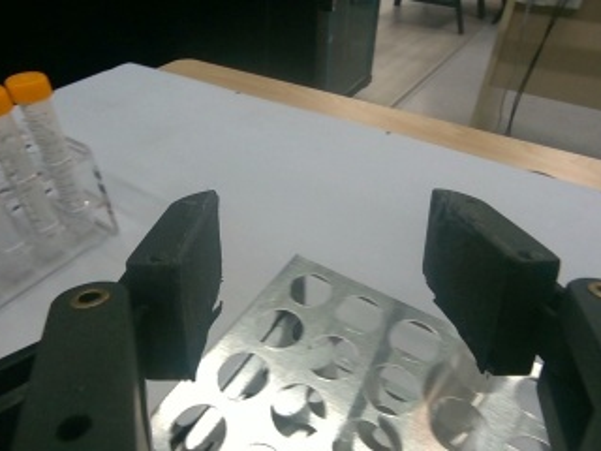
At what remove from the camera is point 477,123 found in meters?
1.611

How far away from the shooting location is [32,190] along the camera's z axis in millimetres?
249

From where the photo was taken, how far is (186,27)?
118.5cm

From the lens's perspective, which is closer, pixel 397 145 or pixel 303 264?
pixel 303 264

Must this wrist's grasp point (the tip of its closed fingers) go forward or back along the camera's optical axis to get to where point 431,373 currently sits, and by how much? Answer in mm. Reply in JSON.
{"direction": "forward", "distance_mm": 34}

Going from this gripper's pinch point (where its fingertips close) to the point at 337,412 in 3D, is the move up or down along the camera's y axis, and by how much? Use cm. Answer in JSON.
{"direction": "down", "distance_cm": 5.6}

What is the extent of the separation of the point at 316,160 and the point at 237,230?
12.0cm

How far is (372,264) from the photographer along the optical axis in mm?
290

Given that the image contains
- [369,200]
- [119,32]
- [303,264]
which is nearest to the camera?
[303,264]

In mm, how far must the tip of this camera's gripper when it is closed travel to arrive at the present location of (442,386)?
72

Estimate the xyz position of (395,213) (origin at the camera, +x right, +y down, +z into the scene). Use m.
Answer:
(0.077, -0.010, 0.333)

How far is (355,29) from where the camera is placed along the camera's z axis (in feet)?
5.856

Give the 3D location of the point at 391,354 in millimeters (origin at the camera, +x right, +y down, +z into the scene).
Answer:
(34, 48, 153)

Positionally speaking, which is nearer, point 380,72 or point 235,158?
point 235,158

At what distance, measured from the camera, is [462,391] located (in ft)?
0.464

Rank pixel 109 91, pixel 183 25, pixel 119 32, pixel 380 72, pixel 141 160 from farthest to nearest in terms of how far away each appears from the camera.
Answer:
pixel 380 72 > pixel 183 25 > pixel 119 32 > pixel 109 91 > pixel 141 160

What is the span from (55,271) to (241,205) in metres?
0.143

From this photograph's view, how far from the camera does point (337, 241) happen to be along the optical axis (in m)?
0.306

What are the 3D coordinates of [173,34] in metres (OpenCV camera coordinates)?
(-0.362, -0.545, 1.157)

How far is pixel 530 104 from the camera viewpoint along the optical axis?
2111 mm

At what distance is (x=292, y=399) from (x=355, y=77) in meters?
2.030

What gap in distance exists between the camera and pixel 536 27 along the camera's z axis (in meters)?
1.283

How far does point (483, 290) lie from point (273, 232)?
24.0 centimetres

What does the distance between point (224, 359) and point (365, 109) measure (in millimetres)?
436

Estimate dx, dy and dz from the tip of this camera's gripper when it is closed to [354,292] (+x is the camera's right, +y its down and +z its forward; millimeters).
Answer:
(16, 22, 63)

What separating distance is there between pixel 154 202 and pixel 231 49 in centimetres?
117.4

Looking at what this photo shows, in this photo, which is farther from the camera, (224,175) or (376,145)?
(376,145)
